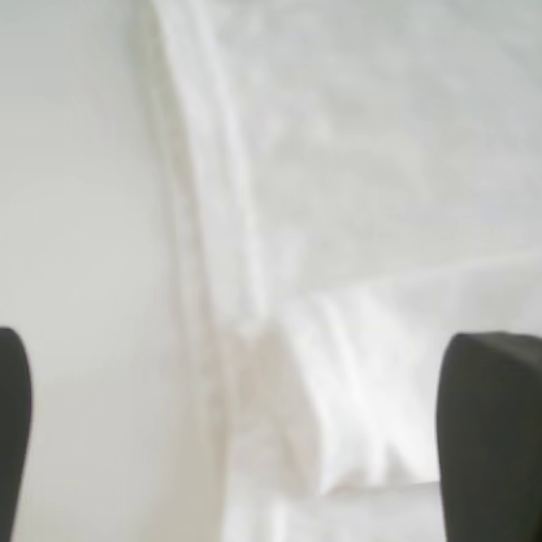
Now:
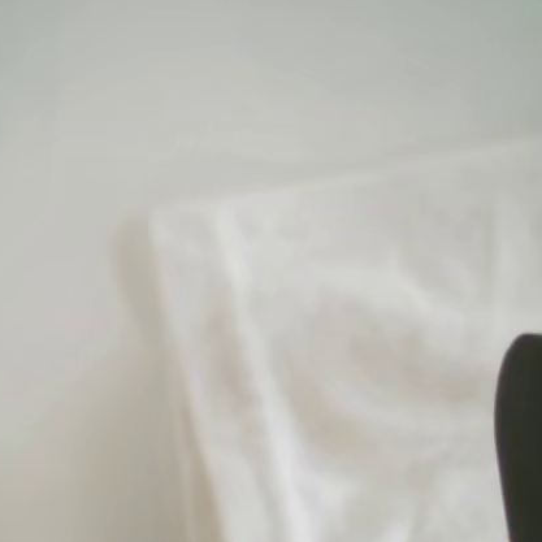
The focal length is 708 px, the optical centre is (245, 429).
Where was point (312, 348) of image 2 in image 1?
[315, 286]
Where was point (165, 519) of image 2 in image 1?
[228, 405]
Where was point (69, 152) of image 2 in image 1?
[153, 199]
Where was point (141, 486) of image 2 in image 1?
[211, 388]
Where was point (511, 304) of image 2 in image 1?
[441, 238]
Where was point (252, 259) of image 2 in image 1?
[272, 240]
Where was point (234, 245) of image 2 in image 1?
[260, 233]
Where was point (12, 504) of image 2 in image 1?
[128, 413]
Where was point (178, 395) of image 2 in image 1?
[231, 328]
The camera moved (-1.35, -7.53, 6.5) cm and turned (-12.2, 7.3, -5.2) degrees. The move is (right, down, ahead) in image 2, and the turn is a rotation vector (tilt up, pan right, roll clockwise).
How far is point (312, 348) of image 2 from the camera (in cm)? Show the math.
Same point in image 1: (315, 286)
Lens distortion: small
Without the rotation = (315, 286) rotated by (12.2, -7.3, 5.2) degrees = (247, 124)
Disparity in y = 124 - 348 = -224 px
Pixels from centre = 124 - 429 = -305 px
Depth = (focal length * move down - pixels from centre * move ahead) / disparity = (708 * (-7.53) - (-305) * 6.5) / (-224) = (-5331.24 - (-1982.5)) / (-224) = -3348.74 / (-224) = 14.9 cm
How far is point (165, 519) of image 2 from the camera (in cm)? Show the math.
Same point in image 1: (228, 405)
Lens distortion: small
Without the rotation = (228, 405) rotated by (12.2, -7.3, 5.2) degrees = (144, 244)
Disparity in y = 244 - 519 = -275 px
Pixels from centre = 244 - 429 = -185 px
Depth = (focal length * move down - pixels from centre * move ahead) / disparity = (708 * (-7.53) - (-185) * 6.5) / (-275) = (-5331.24 - (-1202.5)) / (-275) = -4128.74 / (-275) = 15.0 cm
